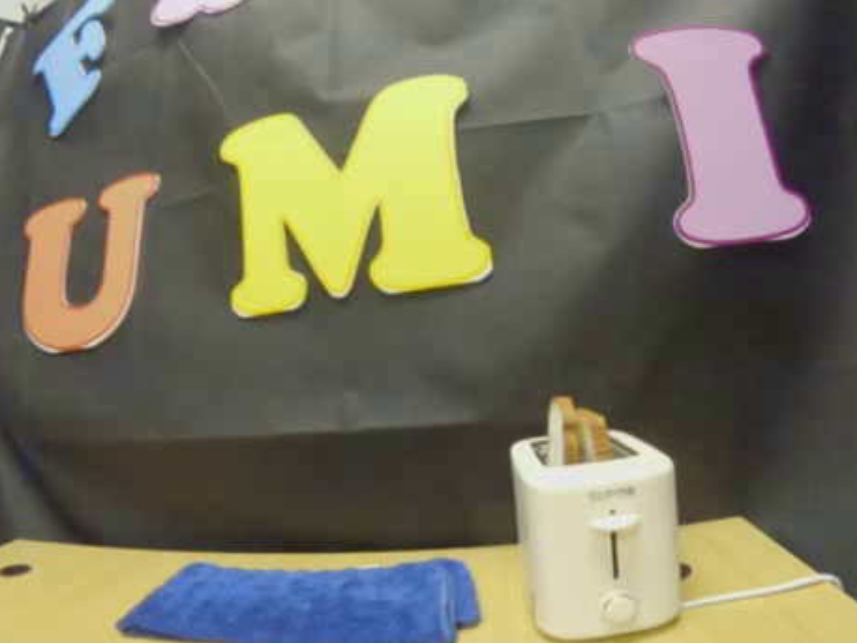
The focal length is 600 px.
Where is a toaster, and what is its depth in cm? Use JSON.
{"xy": [591, 508], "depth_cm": 42.9}
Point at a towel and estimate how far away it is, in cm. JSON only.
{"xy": [242, 606], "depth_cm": 54.1}
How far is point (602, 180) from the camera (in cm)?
61.7
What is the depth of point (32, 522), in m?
0.84
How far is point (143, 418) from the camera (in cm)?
76.8
